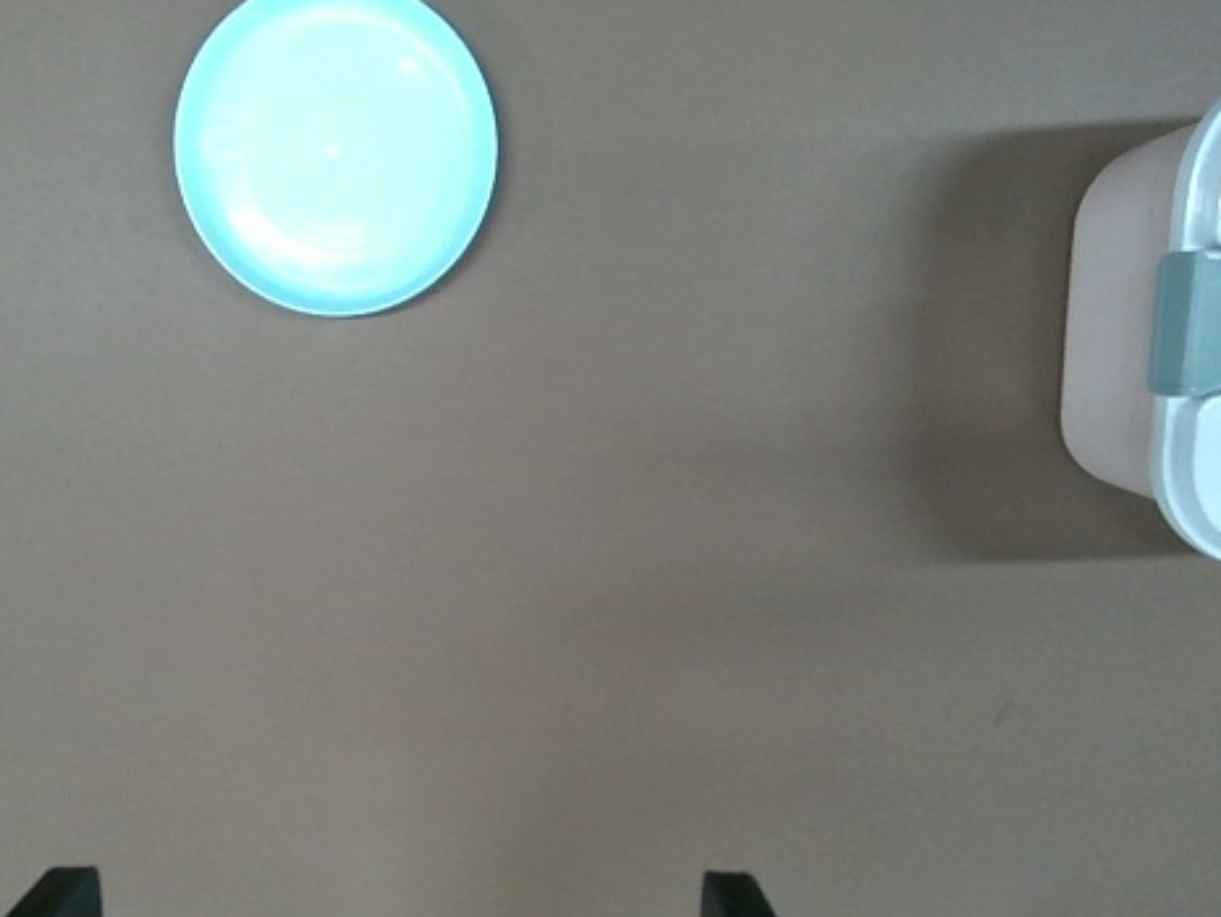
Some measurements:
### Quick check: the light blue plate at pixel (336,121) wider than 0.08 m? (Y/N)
Y

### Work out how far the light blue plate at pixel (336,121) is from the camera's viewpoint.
That's 58.7 cm.

